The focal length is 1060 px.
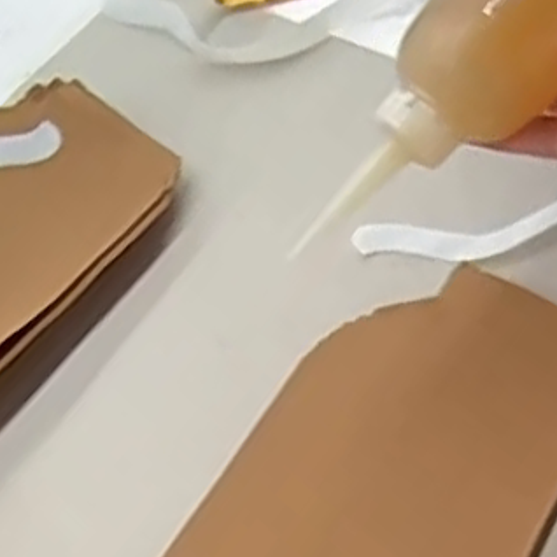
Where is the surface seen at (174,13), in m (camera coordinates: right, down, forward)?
(-0.055, -0.142, 0.555)

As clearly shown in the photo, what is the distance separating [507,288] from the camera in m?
0.46

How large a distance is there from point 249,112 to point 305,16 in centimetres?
8.2

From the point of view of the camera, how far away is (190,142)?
1.682ft

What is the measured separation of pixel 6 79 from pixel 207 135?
4.86 inches

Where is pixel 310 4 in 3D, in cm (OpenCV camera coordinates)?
(1.8, -15.1, 57.8)

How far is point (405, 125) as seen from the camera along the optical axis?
369mm

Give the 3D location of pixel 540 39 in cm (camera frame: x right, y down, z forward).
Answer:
(8.7, -7.9, 35.5)

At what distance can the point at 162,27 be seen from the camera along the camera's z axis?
0.56 metres

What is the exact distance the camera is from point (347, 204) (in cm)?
38.0

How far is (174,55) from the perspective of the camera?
0.55 meters

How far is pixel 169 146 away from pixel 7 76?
4.37 inches

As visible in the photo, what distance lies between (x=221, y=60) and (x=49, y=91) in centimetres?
10.0

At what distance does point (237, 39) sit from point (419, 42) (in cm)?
21.1

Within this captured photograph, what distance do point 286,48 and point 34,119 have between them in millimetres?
147

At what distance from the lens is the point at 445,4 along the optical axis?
1.195 feet

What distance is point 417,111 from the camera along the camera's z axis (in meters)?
0.37

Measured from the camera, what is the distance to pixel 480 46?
355mm
